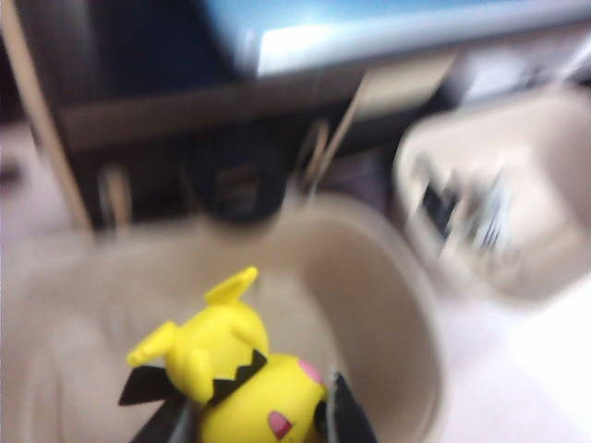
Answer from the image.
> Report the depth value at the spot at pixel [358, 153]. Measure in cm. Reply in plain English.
The spot at pixel [358, 153] appears at a camera distance of 22.5 centimetres.
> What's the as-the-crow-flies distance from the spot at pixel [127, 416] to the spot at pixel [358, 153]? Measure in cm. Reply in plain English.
As the crow flies, the spot at pixel [127, 416] to the spot at pixel [358, 153] is 16.4 centimetres.
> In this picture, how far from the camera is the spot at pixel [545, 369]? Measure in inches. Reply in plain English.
The spot at pixel [545, 369] lies at roughly 9.5 inches from the camera.
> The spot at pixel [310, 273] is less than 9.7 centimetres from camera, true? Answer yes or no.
no
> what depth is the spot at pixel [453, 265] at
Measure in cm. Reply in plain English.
The spot at pixel [453, 265] appears at a camera distance of 19.6 centimetres.
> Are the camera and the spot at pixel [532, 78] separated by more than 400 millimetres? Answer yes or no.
no
